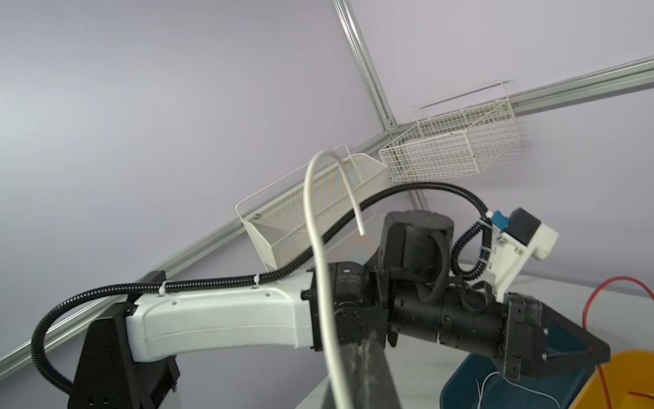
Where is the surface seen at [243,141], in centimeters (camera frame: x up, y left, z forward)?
(14.0, 18.8, 80.3)

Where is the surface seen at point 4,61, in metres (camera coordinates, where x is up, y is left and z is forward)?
(0.233, 0.547, 0.620)

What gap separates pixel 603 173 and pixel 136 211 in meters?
0.883

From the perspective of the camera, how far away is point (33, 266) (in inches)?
25.77

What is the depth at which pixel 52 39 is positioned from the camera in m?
0.646

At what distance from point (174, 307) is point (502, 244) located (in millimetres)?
335

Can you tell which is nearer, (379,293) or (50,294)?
(379,293)

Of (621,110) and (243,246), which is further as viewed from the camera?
(243,246)

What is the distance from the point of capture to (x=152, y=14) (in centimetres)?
71.3

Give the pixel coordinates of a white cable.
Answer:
(322, 274)

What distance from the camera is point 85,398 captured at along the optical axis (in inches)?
14.41

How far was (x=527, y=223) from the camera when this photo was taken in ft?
1.113

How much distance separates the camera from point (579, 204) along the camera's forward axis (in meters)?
0.644

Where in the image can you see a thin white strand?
(478, 404)

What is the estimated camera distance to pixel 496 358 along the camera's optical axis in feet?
1.087

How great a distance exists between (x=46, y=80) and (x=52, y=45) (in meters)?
0.062

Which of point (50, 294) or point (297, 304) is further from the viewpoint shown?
point (50, 294)

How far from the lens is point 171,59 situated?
0.732 m

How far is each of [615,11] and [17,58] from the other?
98.1 cm
